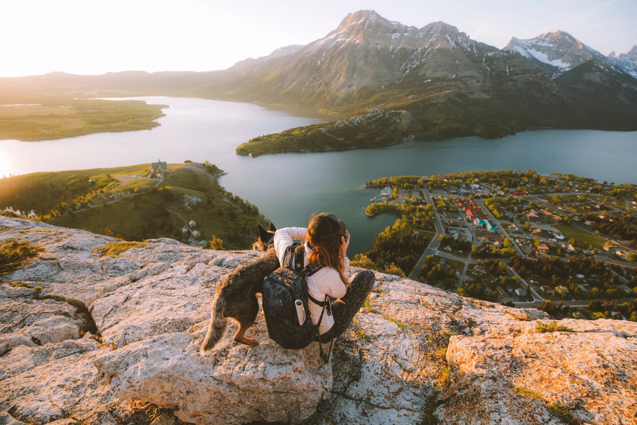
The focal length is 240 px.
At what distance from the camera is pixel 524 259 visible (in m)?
36.3

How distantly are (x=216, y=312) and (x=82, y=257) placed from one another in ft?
21.5

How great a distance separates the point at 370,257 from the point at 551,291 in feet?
77.5

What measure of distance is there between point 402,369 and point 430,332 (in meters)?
1.19

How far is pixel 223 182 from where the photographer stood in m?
62.1

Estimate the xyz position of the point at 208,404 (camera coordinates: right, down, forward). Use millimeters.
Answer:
(-1277, 2232, 2828)

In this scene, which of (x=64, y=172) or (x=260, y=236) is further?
(x=64, y=172)

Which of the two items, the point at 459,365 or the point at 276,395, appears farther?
the point at 459,365

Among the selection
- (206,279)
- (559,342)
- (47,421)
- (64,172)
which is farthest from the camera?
(64,172)

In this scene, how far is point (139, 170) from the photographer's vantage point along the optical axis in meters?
52.8

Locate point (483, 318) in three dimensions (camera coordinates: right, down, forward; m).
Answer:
(3.58, 2.31, 5.30)

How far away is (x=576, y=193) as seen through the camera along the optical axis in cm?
6519

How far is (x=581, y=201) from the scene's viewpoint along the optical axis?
60562 millimetres

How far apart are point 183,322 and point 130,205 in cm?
4299

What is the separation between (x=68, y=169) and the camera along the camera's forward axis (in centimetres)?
6234

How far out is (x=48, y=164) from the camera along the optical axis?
210 feet

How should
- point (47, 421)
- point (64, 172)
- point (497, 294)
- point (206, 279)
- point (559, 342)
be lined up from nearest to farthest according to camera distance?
point (47, 421) → point (559, 342) → point (206, 279) → point (497, 294) → point (64, 172)

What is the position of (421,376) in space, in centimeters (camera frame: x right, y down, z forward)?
(159, 253, 376)

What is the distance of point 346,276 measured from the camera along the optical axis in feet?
9.86

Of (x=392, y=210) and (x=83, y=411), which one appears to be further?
(x=392, y=210)

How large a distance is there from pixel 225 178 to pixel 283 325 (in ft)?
219

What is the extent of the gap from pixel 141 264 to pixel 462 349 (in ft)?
25.0

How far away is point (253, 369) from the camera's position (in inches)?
114
